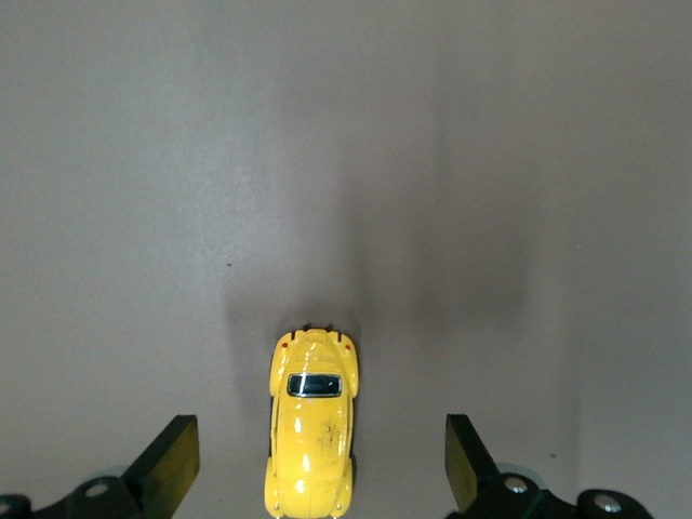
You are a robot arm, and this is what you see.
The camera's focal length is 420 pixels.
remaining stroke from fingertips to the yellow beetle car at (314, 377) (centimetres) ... 3.1
